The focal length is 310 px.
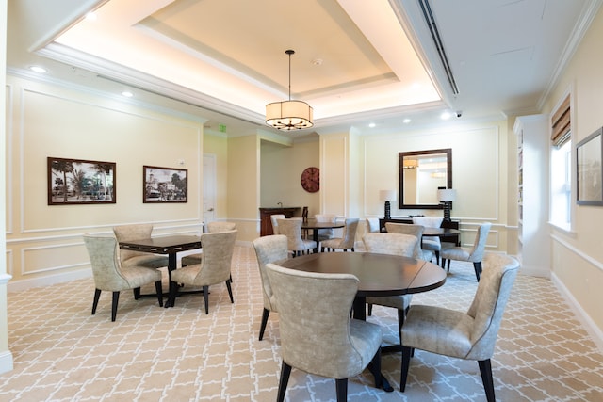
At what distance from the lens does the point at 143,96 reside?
5078 millimetres

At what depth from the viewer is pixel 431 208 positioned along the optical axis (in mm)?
6863

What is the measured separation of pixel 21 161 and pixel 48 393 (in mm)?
3451

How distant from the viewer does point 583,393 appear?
6.70 feet

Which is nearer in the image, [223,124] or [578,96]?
[578,96]

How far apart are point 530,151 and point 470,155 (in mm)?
1529

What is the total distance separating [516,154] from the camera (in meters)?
5.96

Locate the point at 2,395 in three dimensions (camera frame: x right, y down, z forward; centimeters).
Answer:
(-194, 126, 202)

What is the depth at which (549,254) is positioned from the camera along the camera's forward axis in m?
4.81

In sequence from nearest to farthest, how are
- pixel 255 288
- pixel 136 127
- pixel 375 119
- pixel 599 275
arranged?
pixel 599 275
pixel 255 288
pixel 136 127
pixel 375 119

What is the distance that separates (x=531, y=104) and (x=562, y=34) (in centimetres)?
264

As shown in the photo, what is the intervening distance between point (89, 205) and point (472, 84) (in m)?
6.02

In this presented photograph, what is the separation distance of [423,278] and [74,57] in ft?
14.8

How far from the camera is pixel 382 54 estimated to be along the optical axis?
4.29m

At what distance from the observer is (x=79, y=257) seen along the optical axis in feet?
15.6

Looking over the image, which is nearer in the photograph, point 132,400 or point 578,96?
point 132,400

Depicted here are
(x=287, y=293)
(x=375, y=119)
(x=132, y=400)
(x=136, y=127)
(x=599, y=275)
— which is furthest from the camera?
(x=375, y=119)

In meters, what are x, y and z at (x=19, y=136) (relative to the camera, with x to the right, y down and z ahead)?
(-3.73, -0.85, 4.13)

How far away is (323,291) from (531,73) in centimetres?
445

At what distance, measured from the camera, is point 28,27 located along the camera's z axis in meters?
3.14

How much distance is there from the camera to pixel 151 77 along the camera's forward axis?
4.48 meters

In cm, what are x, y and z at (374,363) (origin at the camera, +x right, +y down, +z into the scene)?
(49, 108, 208)

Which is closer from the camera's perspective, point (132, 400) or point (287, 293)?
point (287, 293)
